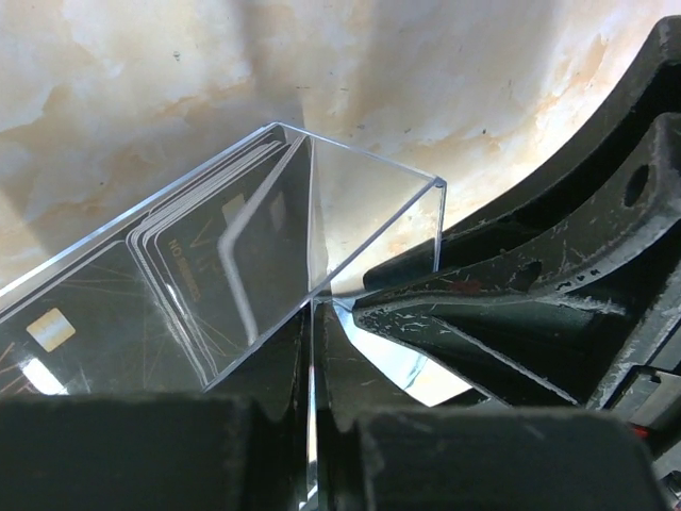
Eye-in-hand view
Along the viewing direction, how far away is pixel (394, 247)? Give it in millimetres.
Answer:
227 mm from the camera.
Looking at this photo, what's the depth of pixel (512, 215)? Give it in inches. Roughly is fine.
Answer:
Maybe 5 in.
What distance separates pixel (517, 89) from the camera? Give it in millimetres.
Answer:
It's roughly 197 mm from the lens.
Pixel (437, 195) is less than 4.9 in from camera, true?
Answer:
no
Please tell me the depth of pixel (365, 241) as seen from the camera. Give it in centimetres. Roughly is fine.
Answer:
Maybe 21 cm.
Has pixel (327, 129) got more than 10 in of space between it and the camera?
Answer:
no
